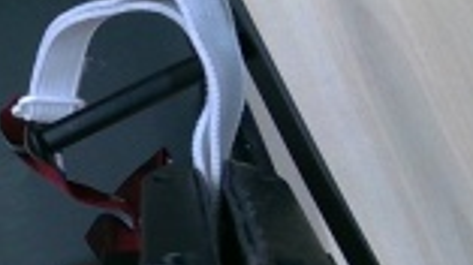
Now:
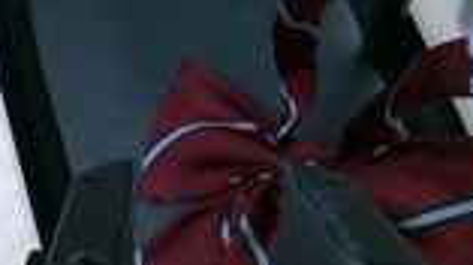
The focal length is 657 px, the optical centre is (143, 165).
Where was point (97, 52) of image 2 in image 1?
out of view
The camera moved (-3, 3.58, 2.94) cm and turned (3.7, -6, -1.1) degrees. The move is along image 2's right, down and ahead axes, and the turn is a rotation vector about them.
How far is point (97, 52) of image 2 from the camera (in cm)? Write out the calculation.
Match in image 1: out of view, so can't triangulate
Estimated depth ≈ 28.9 cm
